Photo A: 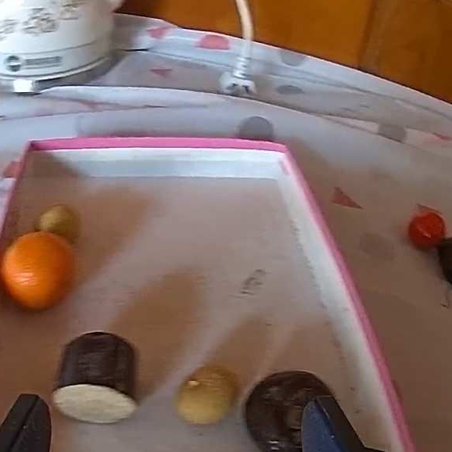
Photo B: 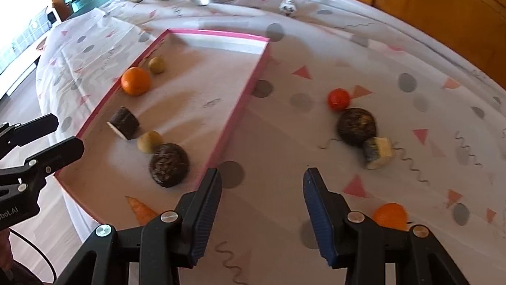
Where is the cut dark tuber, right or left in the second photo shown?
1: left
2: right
1
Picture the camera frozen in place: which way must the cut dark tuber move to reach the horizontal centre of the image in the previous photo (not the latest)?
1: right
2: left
1
